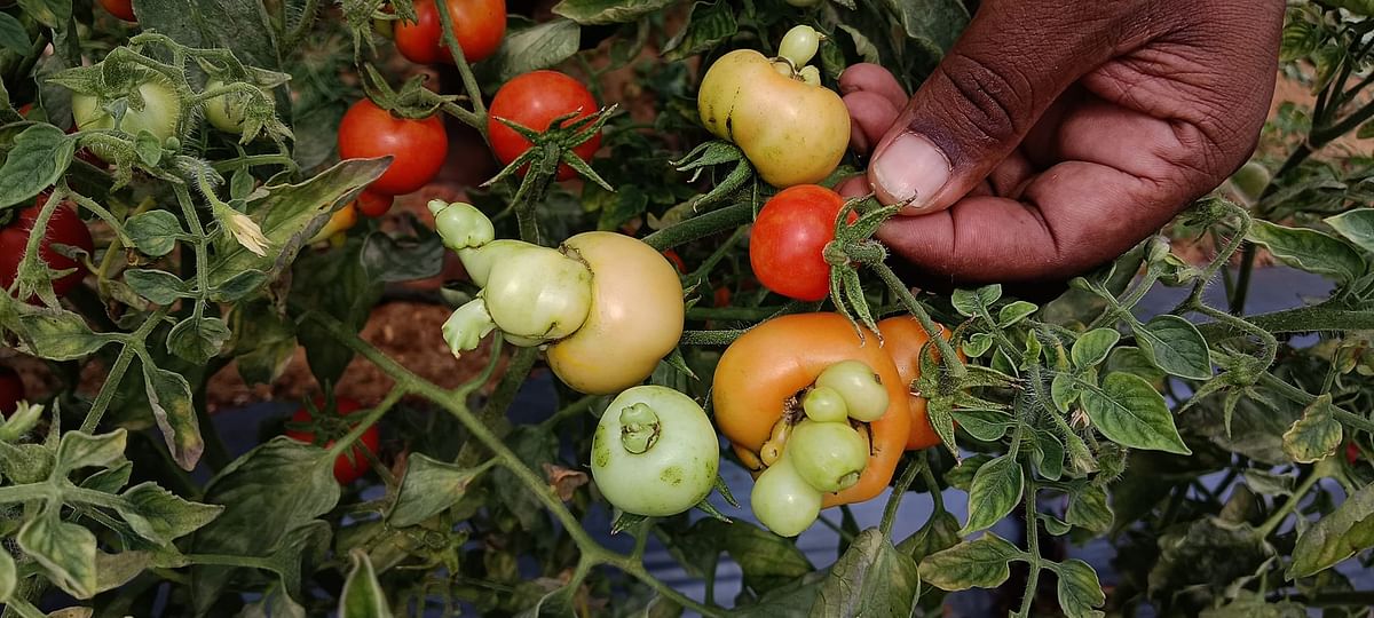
Q1. 0.015 m: is the unripe green tomato at x=655, y=452 wider than that?
A1. yes

Q2. Before I pick it up, is the orange tomato at x=795, y=370 wider than 0.09 m?
A2. no

Q3. Whats the length of the green leaf at x=293, y=219
A3. 0.053 m

Q4. What's the depth of the misshapen yellow tomato at x=620, y=315 in this frame?
A4. 0.283 m

